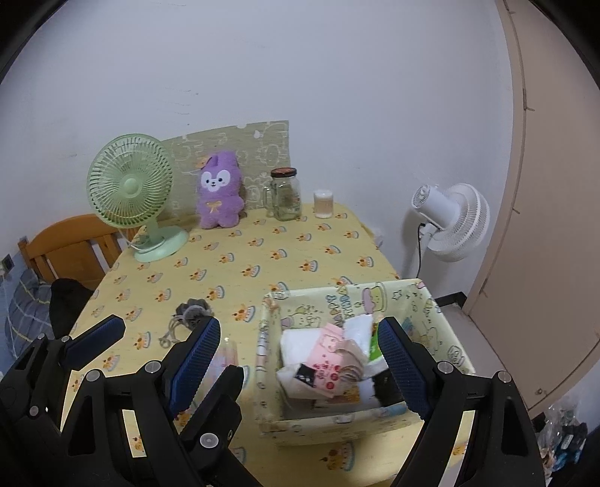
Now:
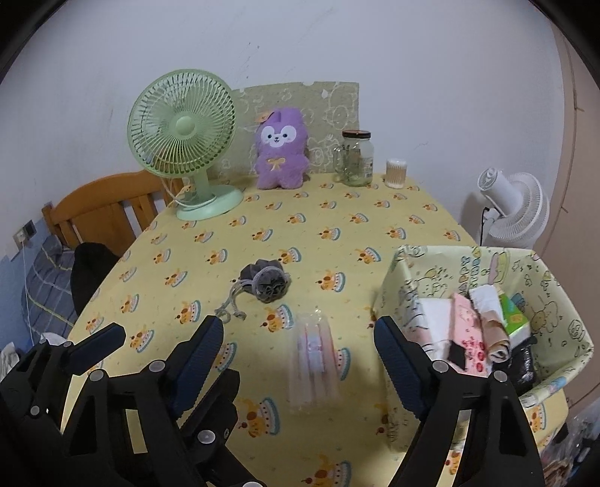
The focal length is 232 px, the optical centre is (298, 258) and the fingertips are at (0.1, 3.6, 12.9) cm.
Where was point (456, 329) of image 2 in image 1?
[312, 355]
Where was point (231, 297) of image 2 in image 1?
[171, 329]
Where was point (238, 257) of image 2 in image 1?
[178, 296]
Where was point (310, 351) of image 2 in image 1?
[216, 368]
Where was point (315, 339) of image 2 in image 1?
[221, 360]
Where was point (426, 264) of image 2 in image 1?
[293, 303]
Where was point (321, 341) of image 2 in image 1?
[226, 361]
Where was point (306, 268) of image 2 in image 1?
[227, 303]
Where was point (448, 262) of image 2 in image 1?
[313, 300]
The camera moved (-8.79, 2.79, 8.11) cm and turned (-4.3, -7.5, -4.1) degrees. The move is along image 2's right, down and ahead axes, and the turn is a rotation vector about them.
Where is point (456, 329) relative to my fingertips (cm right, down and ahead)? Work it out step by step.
Same point in image 1: (312, 355)
Lens distortion: too large to triangulate
Estimated depth ~ 14.5 cm
Right of the camera ~ 12.5 cm
Down from the camera ~ 5.7 cm
From the fingertips = (right, down, depth) - fingertips = (12.5, 5.7, 14.5) - (0.1, 3.6, 12.9) = (12.4, 2.1, 1.6) cm
Between the fingers? no
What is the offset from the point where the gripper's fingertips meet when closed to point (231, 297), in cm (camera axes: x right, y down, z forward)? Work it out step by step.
Same point in image 1: (171, 329)
Lens distortion: too large to triangulate
Estimated depth ~ 27.5 cm
Right of the camera ~ -8.2 cm
Down from the camera ~ 4.9 cm
From the fingertips = (right, down, depth) - fingertips = (-8.2, 4.9, 27.5) - (0.1, 3.6, 12.9) = (-8.3, 1.3, 14.6) cm
Between the fingers? no
